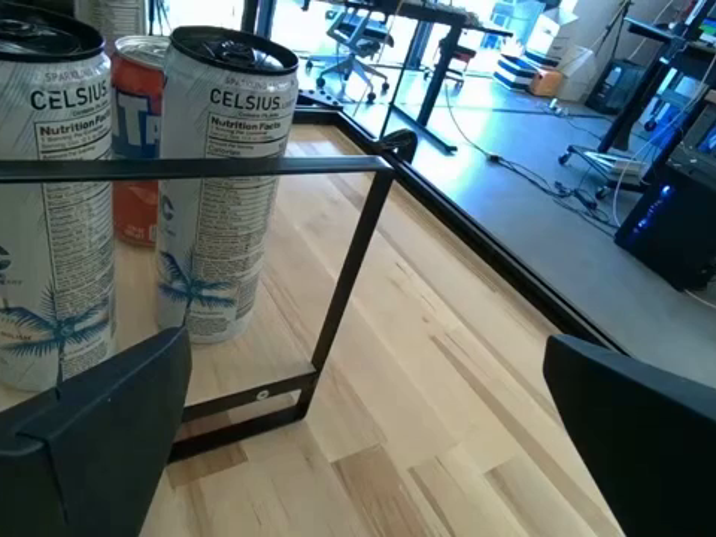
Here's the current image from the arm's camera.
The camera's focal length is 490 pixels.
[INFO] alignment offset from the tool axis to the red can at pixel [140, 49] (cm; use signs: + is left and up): +12, +8
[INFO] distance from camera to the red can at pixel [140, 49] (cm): 28
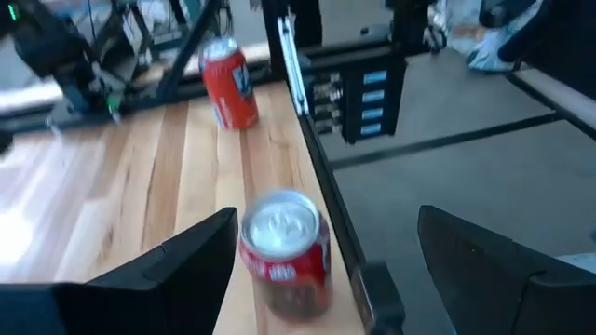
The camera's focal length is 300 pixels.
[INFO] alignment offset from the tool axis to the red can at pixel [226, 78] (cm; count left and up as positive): +11, +3
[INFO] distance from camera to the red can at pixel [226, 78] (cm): 41
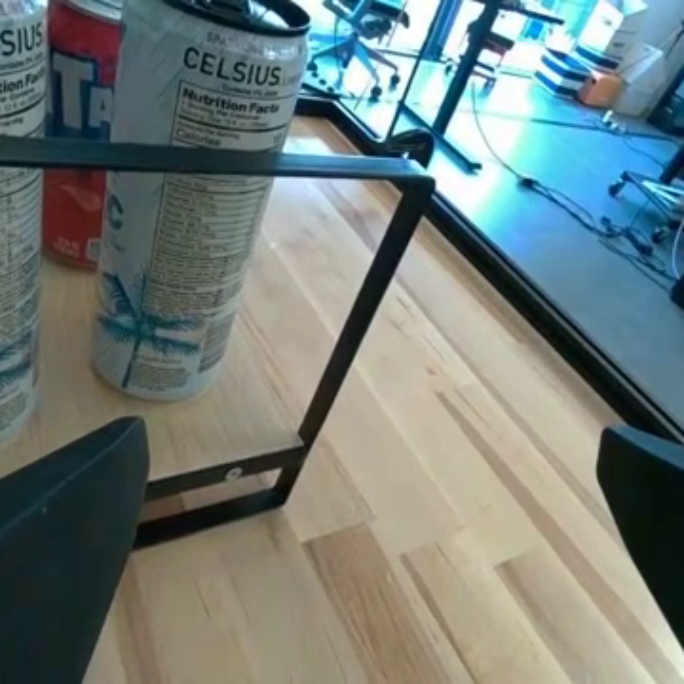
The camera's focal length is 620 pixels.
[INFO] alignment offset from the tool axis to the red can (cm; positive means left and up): +11, +8
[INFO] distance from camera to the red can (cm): 25
